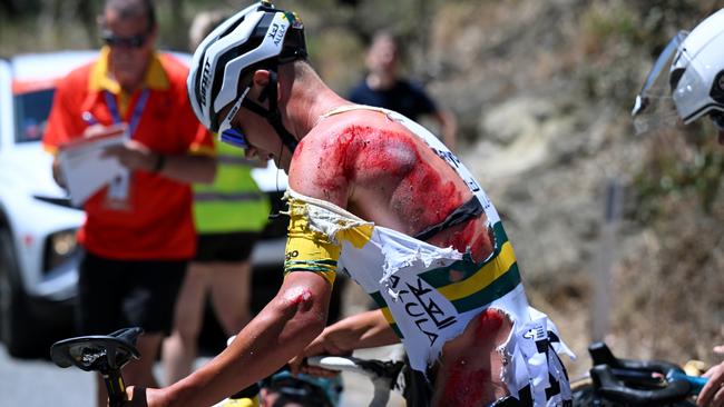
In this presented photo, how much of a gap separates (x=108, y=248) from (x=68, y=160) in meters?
0.49

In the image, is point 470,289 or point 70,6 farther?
point 70,6

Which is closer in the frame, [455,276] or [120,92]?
[455,276]

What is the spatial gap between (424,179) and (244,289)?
773cm

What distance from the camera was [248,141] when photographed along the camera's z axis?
6539 mm

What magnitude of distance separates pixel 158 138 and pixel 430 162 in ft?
17.7

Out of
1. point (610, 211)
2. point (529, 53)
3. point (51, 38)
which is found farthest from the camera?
point (51, 38)

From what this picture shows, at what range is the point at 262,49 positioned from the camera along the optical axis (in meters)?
6.25

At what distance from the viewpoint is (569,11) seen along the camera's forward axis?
85.5ft

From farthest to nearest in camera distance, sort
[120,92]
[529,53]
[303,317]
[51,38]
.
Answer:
[51,38], [529,53], [120,92], [303,317]

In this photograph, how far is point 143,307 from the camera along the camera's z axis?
1102 cm

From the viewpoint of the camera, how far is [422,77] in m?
28.0

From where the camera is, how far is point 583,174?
20.0 meters

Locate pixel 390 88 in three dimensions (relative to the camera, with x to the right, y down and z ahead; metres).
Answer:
(0.20, -0.82, 16.75)

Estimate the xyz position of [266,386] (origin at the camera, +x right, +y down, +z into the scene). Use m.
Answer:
(-0.33, 0.63, 8.06)

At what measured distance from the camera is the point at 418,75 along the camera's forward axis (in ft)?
97.8

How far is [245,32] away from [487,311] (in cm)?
101

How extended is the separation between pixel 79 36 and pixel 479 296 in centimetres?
3767

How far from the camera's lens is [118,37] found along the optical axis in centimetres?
1107

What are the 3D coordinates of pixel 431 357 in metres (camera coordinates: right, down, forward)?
(0.18, 0.40, 6.12)

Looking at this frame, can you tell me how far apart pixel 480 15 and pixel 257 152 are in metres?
25.4

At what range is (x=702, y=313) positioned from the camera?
1427 cm

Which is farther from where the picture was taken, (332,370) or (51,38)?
(51,38)
